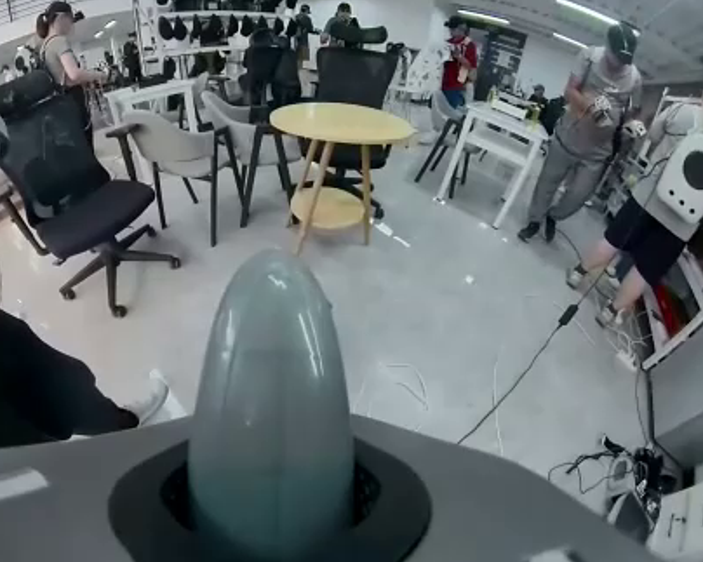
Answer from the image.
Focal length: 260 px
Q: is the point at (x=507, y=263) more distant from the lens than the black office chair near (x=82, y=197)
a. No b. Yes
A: b. Yes
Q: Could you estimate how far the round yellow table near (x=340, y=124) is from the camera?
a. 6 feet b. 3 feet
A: b. 3 feet
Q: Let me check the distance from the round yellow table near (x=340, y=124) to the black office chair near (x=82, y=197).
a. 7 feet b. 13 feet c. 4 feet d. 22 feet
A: c. 4 feet
